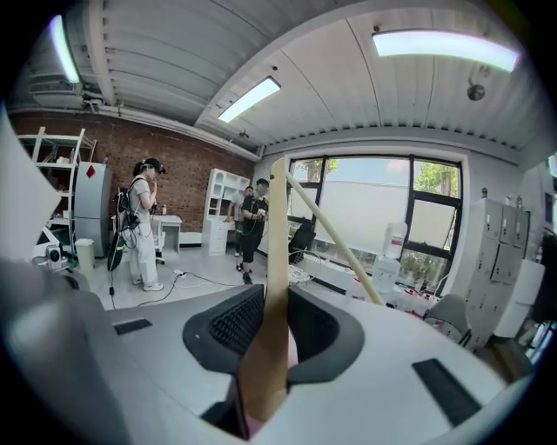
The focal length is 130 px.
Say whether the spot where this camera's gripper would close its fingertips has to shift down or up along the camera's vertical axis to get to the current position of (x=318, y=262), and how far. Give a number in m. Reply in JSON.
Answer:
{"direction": "down", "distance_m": 0.727}

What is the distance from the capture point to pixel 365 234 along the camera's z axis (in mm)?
2220

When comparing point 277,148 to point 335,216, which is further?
point 277,148

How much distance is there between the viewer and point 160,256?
75.13 inches

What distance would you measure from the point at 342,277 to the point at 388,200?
5.238 ft

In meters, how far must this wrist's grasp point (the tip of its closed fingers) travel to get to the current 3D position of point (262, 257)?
3.324

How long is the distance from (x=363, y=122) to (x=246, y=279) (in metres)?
3.280

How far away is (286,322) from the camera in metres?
0.083

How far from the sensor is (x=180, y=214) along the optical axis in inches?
104.09

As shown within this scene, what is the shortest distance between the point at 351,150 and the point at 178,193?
3718mm

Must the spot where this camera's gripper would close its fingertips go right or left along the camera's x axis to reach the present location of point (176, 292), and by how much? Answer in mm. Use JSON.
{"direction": "left", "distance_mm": 1289}

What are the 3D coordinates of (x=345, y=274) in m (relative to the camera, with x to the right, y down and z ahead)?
(1.143, 0.885, 1.984)

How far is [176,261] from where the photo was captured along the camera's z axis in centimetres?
207.1

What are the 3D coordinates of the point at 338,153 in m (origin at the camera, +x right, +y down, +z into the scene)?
(1.271, -1.414, 2.419)

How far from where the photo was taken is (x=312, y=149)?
2.579 m

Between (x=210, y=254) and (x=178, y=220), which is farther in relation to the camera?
(x=210, y=254)

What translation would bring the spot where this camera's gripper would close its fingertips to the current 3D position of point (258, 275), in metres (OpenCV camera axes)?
(-0.346, 0.962, 2.275)

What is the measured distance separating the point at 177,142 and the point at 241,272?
10.168ft

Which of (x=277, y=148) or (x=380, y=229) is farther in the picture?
(x=277, y=148)

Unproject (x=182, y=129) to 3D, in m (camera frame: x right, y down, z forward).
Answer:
(-1.889, -1.838, 1.960)

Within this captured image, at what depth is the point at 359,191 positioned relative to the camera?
2.285 m

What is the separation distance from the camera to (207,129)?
8.834ft

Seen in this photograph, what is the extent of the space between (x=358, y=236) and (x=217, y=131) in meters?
4.021

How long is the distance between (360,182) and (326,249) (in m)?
1.528

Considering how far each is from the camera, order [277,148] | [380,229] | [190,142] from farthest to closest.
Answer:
[277,148] > [190,142] > [380,229]

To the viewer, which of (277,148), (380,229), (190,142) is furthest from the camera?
(277,148)

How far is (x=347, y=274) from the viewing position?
1964mm
